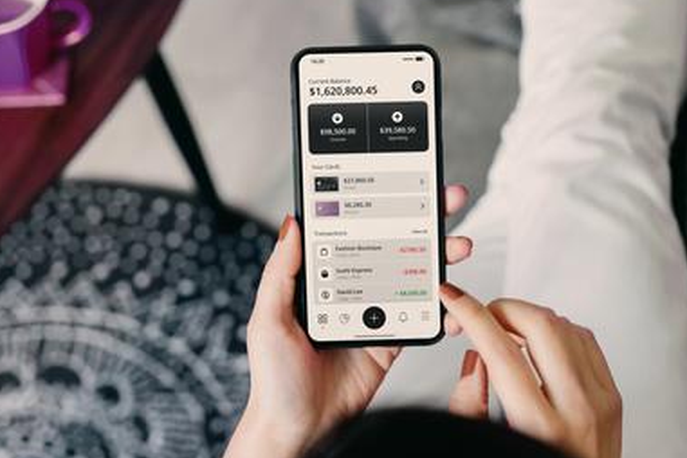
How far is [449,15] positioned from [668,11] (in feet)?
0.79

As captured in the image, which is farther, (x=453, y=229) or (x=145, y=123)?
(x=145, y=123)

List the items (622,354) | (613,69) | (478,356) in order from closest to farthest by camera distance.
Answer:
(478,356)
(622,354)
(613,69)

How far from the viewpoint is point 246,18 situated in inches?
67.6

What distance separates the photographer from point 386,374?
2.64ft

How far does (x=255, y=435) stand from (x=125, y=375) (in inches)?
27.0

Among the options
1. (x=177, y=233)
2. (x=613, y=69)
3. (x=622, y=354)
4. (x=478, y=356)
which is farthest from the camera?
(x=177, y=233)

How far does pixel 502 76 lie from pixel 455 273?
0.28 metres

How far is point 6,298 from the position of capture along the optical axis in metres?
1.39

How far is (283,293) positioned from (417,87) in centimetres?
17

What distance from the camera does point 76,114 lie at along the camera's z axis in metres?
0.99

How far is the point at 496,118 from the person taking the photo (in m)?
1.06

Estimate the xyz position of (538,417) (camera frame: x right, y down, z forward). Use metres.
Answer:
(0.11, 0.11, 0.57)

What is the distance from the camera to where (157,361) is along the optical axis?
4.45 ft

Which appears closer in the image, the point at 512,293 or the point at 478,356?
the point at 478,356

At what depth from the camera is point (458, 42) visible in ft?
3.66

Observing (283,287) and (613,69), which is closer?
(283,287)

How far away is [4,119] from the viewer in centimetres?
98

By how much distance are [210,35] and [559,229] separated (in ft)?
3.24

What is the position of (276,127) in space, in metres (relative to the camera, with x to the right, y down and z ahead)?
(-0.10, -0.15, 1.58)

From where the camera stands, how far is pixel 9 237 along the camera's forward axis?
144cm

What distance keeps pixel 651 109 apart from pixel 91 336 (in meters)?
0.79

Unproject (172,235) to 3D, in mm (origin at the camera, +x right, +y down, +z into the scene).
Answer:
(-237, 9, 1458)
